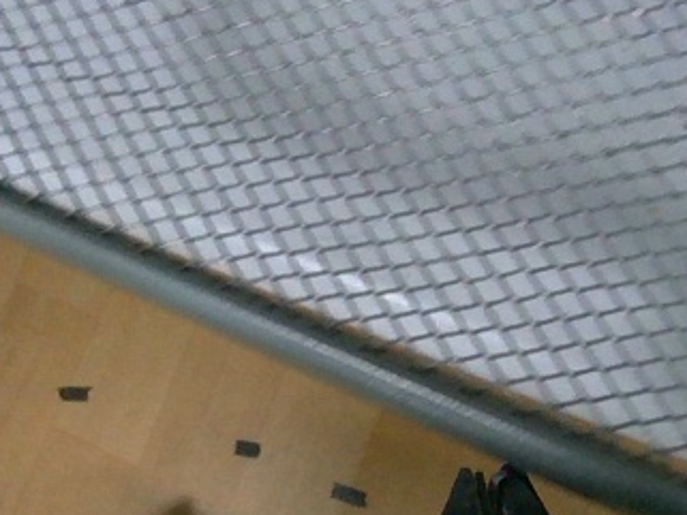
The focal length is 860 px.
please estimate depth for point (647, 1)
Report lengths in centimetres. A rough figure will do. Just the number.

13

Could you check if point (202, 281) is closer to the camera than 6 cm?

no

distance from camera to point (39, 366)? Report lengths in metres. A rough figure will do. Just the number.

1.03

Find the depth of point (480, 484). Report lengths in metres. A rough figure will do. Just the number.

0.09

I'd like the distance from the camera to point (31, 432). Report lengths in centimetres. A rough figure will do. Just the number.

102

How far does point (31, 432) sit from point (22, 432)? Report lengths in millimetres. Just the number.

12

